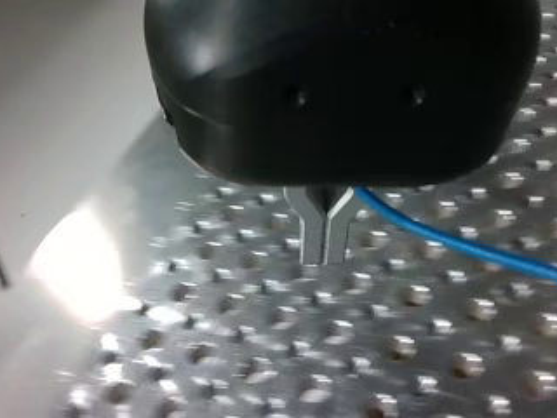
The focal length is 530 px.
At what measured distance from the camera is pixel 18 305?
206mm

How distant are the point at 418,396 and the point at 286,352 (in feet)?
0.141

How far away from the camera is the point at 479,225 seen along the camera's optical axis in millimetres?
191

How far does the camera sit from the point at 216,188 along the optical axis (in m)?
0.231

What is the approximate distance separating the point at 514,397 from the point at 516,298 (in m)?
0.034

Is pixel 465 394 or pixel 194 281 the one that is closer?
pixel 465 394

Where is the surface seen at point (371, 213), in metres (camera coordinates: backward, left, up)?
(-0.206, -0.036, -0.002)

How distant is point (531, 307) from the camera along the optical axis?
166mm

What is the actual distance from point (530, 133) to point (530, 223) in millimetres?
49

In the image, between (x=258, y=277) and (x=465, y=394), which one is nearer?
(x=465, y=394)

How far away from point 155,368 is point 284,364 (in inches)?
1.73

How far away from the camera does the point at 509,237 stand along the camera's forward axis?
186 mm

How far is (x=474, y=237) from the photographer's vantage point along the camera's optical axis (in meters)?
0.188

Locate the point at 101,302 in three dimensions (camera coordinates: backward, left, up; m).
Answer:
(-0.200, 0.067, -0.035)

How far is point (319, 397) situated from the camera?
0.521 ft

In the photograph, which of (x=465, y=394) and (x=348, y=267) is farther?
(x=348, y=267)

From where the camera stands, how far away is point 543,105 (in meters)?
0.228
